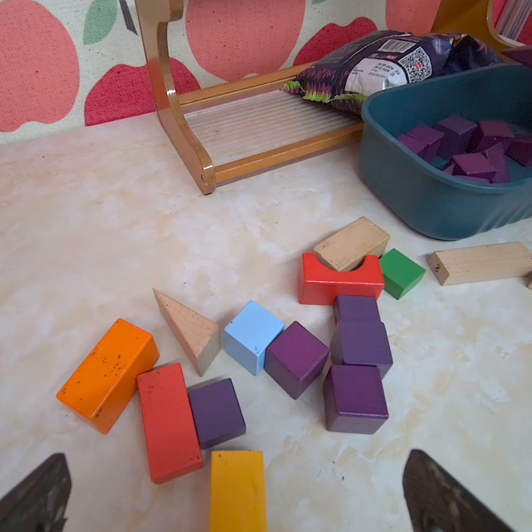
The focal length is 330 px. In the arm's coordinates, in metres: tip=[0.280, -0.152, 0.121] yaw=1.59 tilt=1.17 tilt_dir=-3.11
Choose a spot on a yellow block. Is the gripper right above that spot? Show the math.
Yellow block: pixel (237, 511)
Spot straight below the gripper: (238, 514)
Error right in the picture: about -0.001 m
Error up in the picture: about 0.001 m
Picture right, in the arm's axes = (cos(yaw), sin(yaw)) = (cos(1.59), sin(1.59)) = (-0.019, 1.000)
Picture up, in the arm's axes = (-sin(yaw), cos(yaw)) = (-1.000, -0.019)
Move = error right * picture right + error up * picture up = -0.001 * (-0.019, 1.000) + 0.001 * (-1.000, -0.019) = (-0.001, -0.001) m
New position = tip + move = (0.280, -0.152) + (-0.001, -0.001) = (0.279, -0.153) m
Length of the move = sqrt((-0.001)^2 + (-0.001)^2) = 0.001 m
Lined up (within 0.02 m)? 0.001 < 0.02, so yes
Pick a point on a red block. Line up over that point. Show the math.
Red block: pixel (167, 424)
Spot straight below the gripper: (238, 514)
Error right in the picture: about -0.042 m
Error up in the picture: about 0.042 m
Picture right, in the arm's axes = (cos(yaw), sin(yaw)) = (cos(1.59), sin(1.59)) = (-0.019, 1.000)
Picture up, in the arm's axes = (-sin(yaw), cos(yaw)) = (-1.000, -0.019)
Move = error right * picture right + error up * picture up = -0.042 * (-0.019, 1.000) + 0.042 * (-1.000, -0.019) = (-0.041, -0.043) m
New position = tip + move = (0.280, -0.152) + (-0.041, -0.043) = (0.239, -0.195) m
Length of the move = sqrt((-0.041)^2 + (-0.043)^2) = 0.059 m
Lined up to begin with (within 0.02 m)? 0.059 >= 0.02, so no
